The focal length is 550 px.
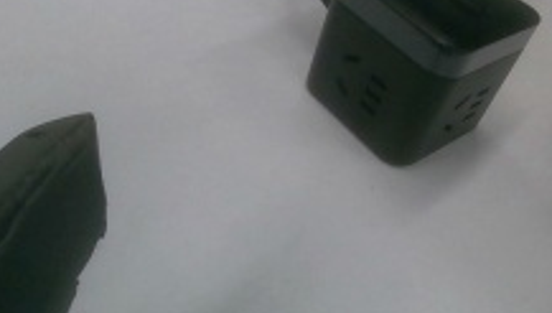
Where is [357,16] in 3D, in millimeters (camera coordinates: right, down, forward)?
(29, -50, 193)

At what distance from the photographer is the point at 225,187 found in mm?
188

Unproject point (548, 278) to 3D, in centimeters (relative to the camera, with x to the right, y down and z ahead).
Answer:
(9.3, 4.1, 19.1)

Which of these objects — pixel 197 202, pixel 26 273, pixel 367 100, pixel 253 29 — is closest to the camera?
pixel 26 273

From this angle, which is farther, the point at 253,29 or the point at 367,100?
the point at 253,29

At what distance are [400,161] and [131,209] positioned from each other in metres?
0.099

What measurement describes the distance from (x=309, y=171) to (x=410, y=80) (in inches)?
1.91

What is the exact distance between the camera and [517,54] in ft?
0.666

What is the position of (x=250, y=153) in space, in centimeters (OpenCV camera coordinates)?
(-0.9, -0.1, 20.1)

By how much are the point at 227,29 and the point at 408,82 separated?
9.9 cm

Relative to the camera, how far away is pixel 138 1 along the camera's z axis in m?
0.250

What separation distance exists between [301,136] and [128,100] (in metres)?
0.067

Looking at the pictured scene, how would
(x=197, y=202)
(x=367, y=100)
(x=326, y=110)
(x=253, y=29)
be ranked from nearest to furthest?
1. (x=197, y=202)
2. (x=367, y=100)
3. (x=326, y=110)
4. (x=253, y=29)

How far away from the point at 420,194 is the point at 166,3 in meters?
0.144

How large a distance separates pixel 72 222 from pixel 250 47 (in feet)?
0.574

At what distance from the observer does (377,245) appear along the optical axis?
18.5 cm

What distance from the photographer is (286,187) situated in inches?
7.62

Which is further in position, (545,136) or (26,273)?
(545,136)

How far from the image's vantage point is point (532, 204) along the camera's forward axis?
0.214 meters

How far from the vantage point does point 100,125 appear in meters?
0.195

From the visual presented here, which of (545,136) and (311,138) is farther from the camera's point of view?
(545,136)

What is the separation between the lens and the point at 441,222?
198mm

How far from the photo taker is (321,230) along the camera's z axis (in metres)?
0.184
